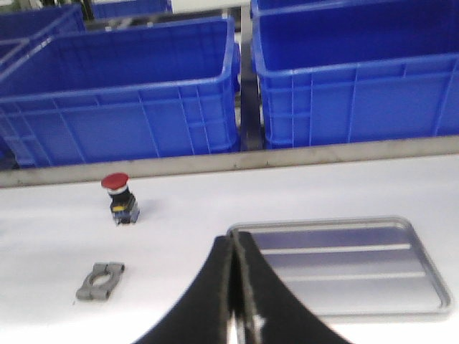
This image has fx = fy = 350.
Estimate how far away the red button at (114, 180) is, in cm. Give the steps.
Real span ≈ 3.7 cm
Edges: (102, 185), (127, 177)
Apparent span = √((127 - 102)² + (185 - 177)²) = 26 px
Distance from the camera = focal length × real span / apparent span = 350 × 3.7 / 26 = 49.8 cm
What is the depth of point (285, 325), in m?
0.066
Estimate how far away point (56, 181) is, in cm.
66.3
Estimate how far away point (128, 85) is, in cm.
86.2
